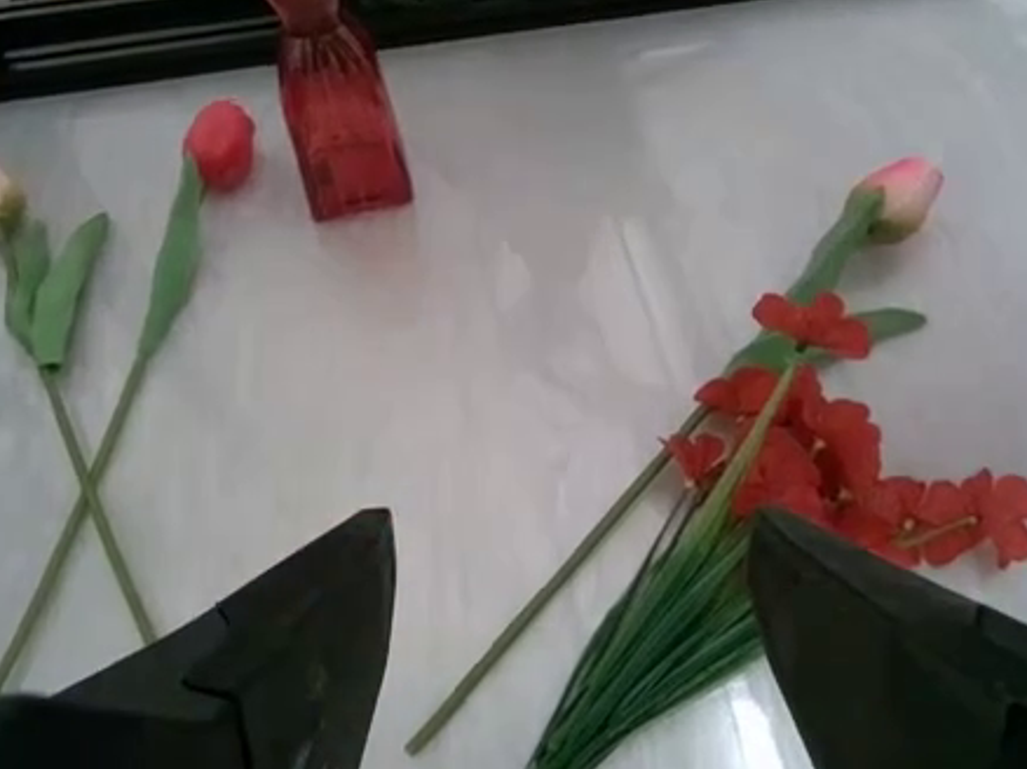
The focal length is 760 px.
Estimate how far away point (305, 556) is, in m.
0.085
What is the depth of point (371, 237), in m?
0.379
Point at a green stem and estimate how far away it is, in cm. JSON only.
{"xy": [57, 561], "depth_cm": 29.9}
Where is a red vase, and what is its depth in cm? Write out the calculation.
Location: (334, 92)
Endpoints: (285, 110), (382, 83)
Apparent size = √((382 - 285)² + (110 - 83)²) = 101 px
Actual size ≈ 4.6 cm
Depth = focal length × actual size / apparent size = 760 × 4.6 / 101 = 34.6 cm
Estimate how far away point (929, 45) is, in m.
0.427
